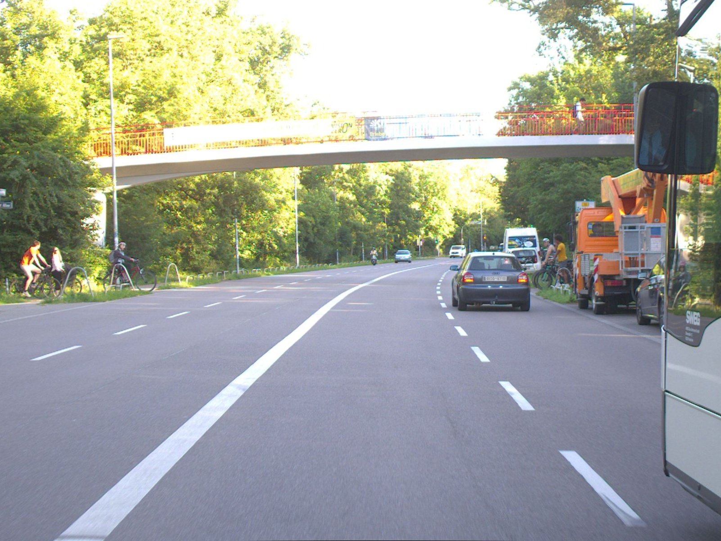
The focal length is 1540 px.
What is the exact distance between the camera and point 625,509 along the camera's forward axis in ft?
29.6

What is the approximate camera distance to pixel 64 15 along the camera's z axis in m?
79.0

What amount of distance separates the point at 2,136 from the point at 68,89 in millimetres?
13474

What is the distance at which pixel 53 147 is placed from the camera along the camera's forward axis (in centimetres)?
5724

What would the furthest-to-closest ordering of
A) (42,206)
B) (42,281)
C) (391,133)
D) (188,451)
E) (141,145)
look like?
(141,145)
(391,133)
(42,206)
(42,281)
(188,451)

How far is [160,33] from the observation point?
75.8m

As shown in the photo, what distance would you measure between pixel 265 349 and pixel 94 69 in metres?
53.8

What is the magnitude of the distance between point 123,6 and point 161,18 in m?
2.06

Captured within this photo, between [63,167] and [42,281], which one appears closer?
[42,281]

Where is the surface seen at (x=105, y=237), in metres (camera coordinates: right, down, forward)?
(-10.00, -1.29, 60.67)

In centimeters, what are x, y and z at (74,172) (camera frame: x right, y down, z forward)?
(-1056, -359, 5708)

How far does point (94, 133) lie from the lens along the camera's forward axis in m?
60.9

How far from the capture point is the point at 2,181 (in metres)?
56.5

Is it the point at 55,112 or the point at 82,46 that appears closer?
the point at 55,112

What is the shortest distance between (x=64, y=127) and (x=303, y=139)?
1074cm

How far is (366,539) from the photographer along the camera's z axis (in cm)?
801

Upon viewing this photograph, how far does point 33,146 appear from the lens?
57295mm

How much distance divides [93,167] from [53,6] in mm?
25540

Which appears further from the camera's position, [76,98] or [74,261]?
[76,98]

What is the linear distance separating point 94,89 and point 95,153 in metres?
12.9

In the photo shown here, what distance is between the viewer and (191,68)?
75391mm

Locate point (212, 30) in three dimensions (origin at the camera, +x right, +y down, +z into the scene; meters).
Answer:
(-7.58, -12.19, 78.99)

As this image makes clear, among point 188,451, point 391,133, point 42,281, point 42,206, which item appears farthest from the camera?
point 391,133
